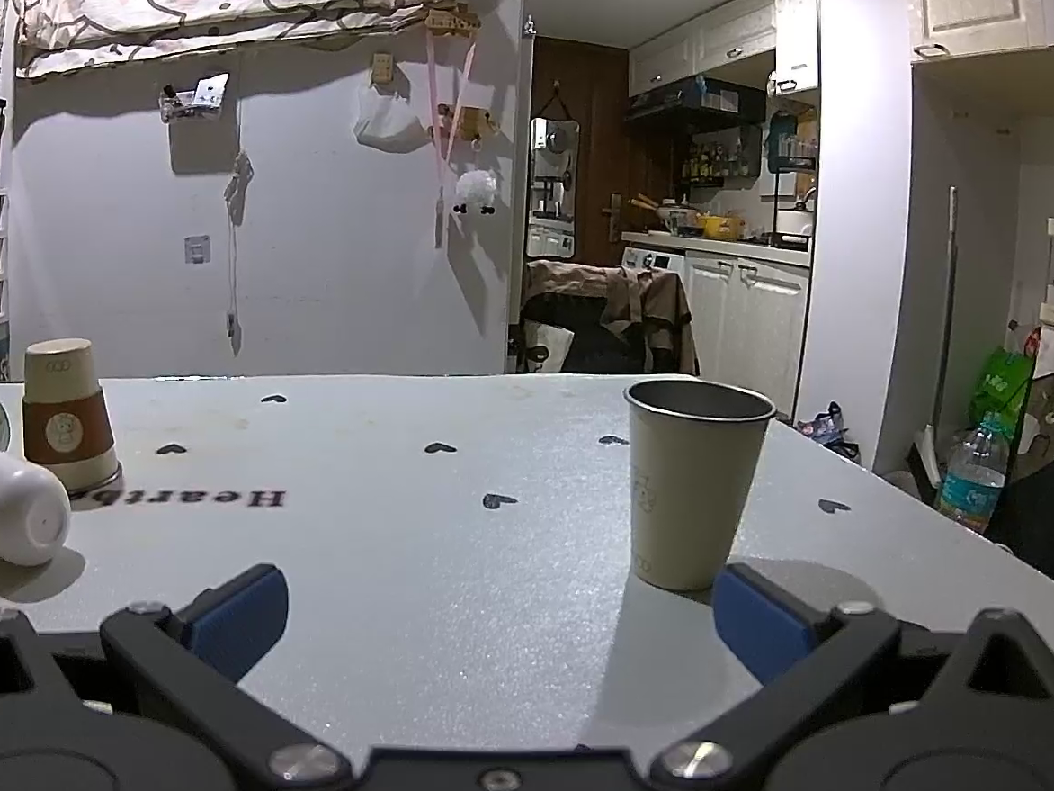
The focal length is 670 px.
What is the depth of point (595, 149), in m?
3.477
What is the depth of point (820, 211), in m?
1.876
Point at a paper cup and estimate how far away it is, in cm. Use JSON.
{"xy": [694, 435], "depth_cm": 32.0}
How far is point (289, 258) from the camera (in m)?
1.296
